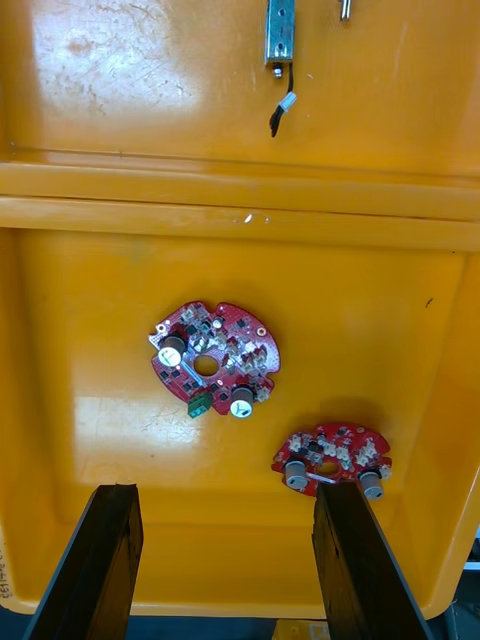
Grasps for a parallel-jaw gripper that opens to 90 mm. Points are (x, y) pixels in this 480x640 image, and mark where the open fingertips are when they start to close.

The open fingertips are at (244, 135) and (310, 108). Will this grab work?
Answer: Yes

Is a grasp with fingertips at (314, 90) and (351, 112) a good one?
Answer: No

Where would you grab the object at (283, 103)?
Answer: [[250, 106], [296, 130]]

